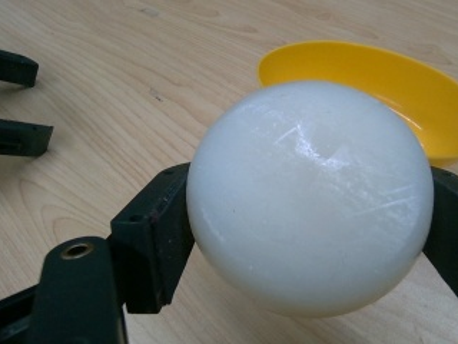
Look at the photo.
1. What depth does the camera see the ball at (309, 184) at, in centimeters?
It's roughly 7.1 centimeters from the lens.
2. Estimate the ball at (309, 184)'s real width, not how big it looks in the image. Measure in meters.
I'd estimate 0.060 meters.
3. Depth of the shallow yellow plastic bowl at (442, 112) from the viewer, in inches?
Close to 6.9 inches.
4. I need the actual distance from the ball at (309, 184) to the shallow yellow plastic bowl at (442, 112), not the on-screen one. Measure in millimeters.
approx 140 millimeters
